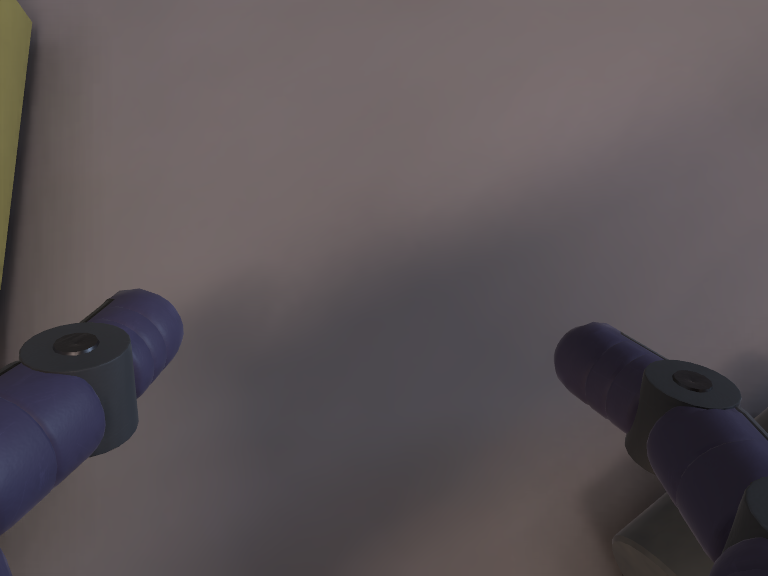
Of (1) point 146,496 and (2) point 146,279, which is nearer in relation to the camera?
(1) point 146,496

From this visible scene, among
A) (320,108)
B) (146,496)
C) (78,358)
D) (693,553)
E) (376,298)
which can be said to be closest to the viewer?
(78,358)

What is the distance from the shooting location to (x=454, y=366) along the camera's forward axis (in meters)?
0.251

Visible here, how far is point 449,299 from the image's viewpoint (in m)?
0.264

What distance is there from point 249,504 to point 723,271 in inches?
8.08

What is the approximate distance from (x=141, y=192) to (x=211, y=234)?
0.045 m

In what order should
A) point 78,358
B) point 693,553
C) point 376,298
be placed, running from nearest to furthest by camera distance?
point 78,358 → point 693,553 → point 376,298

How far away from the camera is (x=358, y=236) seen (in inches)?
11.11

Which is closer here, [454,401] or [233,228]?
[454,401]

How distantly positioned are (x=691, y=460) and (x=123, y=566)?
0.204 m

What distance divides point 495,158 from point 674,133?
0.266ft

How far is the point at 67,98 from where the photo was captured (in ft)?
1.113

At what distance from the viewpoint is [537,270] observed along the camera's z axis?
0.266 metres

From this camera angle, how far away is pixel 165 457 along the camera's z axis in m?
0.245

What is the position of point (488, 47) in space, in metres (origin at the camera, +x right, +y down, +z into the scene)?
(0.053, -0.122, 0.326)

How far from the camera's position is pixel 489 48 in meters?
0.326

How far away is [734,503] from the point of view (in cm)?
9.0

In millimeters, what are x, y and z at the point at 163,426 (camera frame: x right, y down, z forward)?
(-86, 54, 251)

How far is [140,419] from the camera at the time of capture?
0.832ft

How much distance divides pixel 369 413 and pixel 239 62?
20.4 centimetres

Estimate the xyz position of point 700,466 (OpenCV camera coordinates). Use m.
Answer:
(0.048, 0.027, 0.097)

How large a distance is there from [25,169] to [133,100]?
63 mm

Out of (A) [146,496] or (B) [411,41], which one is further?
(B) [411,41]
